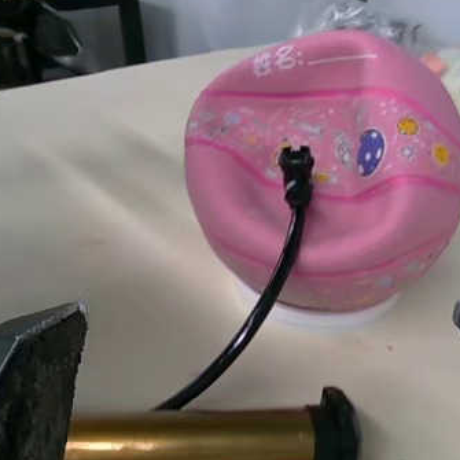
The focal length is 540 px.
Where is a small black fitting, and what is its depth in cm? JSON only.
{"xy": [335, 419], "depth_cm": 23.1}
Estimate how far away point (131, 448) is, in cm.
22.5
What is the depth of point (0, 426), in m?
0.065
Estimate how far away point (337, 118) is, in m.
0.294
